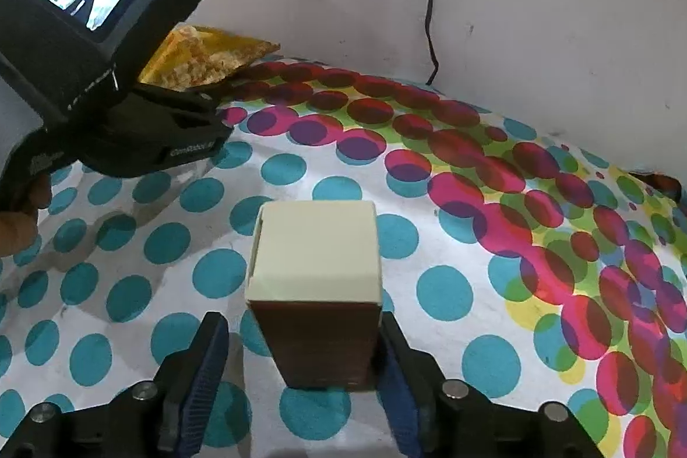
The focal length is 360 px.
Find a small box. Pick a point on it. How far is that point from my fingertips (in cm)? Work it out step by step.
Where the fingertips would meet: at (301, 329), depth ≈ 12.9 cm
Small box: at (313, 277), depth ≈ 7.3 cm
Ahead = object depth − fingertip depth = 7.3 − 12.9 = -5.6 cm
Right of the fingertips ≈ 0.2 cm
Down from the fingertips ≈ -2.7 cm
Straight-line distance = √(ahead² + right² + down²) = √((-5.6)² + 0.2² + (-2.7)²) = 6.2 cm
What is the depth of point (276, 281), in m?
0.073
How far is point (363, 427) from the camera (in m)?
0.106
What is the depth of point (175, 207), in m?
0.180
